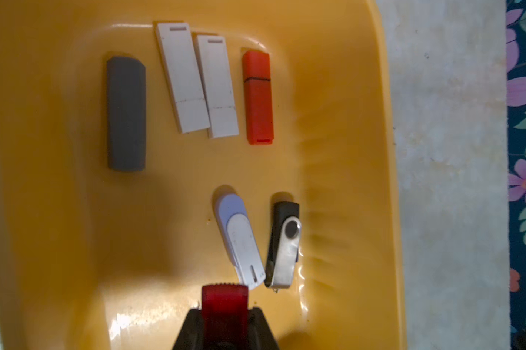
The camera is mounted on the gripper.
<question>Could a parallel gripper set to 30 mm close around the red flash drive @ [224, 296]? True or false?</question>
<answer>true</answer>
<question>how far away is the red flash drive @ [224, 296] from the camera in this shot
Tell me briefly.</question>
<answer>The red flash drive @ [224, 296] appears at a camera distance of 80 mm.</answer>
